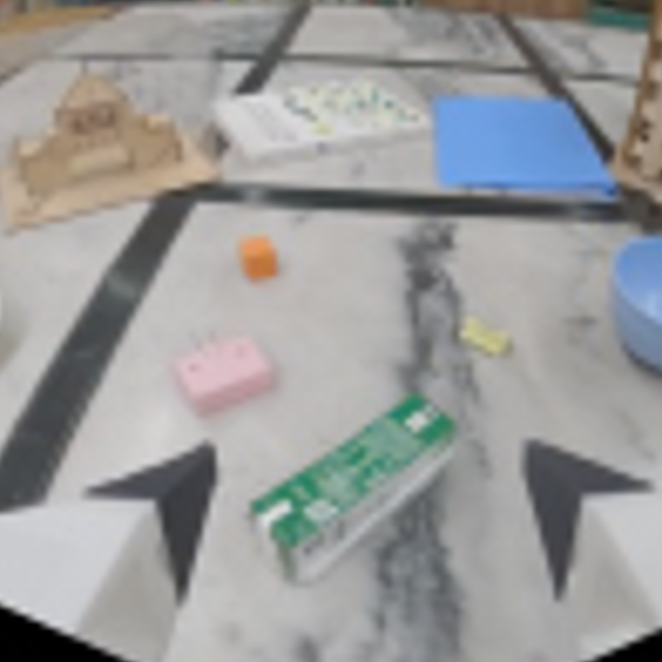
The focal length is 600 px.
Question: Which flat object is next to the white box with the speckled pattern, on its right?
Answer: A flat blue square

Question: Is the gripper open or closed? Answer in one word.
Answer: Open

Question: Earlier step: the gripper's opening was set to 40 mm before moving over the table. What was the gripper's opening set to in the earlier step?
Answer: 40 mm

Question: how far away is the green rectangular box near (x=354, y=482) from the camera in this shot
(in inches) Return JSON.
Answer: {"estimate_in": 12.8}

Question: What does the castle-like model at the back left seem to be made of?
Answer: It seems to be made of wood.

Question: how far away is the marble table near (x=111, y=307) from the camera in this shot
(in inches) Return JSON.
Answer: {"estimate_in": 20.3}

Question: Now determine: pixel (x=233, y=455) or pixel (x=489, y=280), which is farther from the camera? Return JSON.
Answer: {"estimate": "pixel (x=489, y=280)"}

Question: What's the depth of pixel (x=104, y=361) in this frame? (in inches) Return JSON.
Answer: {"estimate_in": 18.3}

